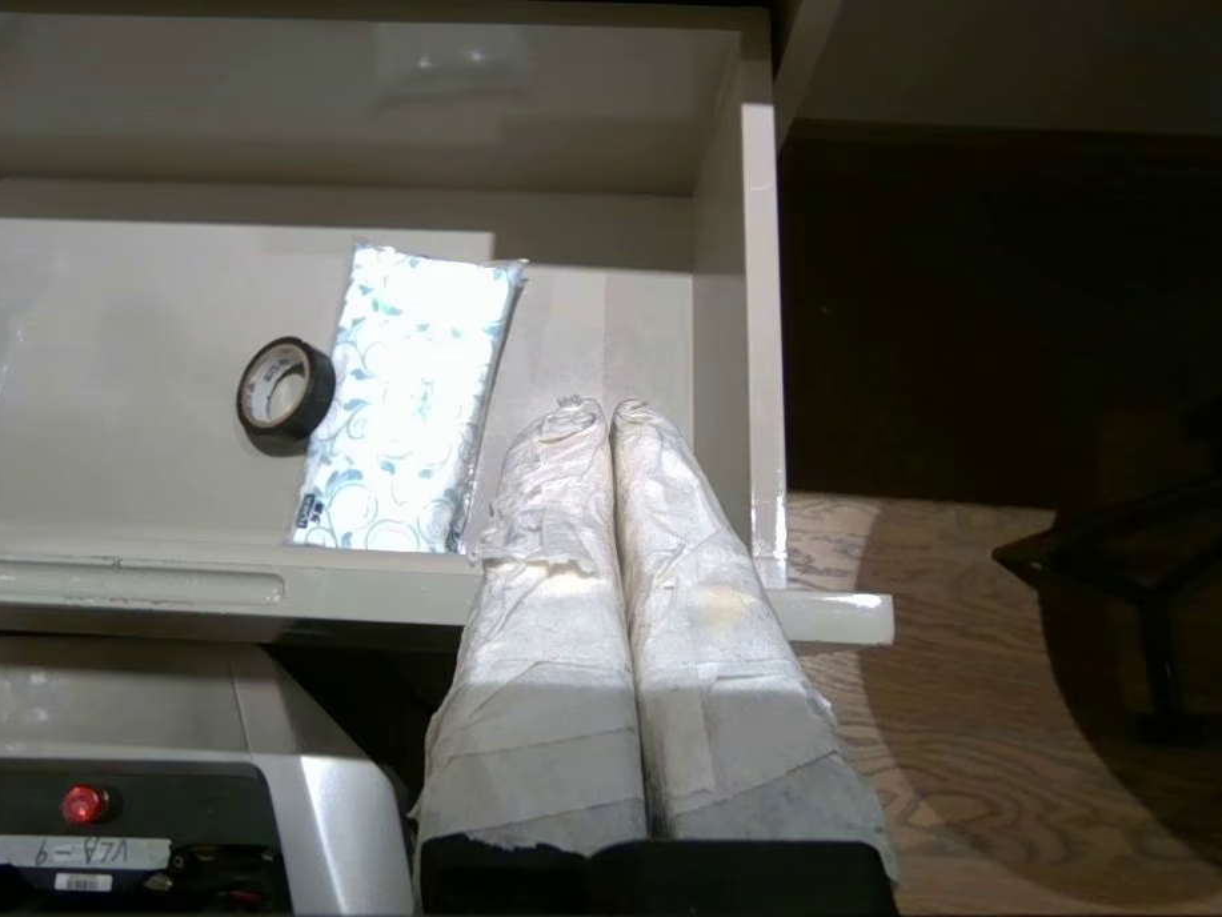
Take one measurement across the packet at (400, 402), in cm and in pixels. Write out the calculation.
Real size ≈ 9.0 cm
Edges: (336, 388), (485, 422)
Size in the image = sqrt((485 - 336)^2 + (422 - 388)^2) = 153 px
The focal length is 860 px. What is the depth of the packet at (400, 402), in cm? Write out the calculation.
Distance = focal length * real size / size in the image = 860 * 9.0 / 153 = 50.6 cm
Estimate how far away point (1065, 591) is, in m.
0.89
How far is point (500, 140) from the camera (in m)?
0.52
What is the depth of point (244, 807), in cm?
61.3
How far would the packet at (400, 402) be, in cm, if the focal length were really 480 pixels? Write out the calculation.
Distance = focal length * real size / size in the image = 480 * 9.0 / 153 = 28.2 cm
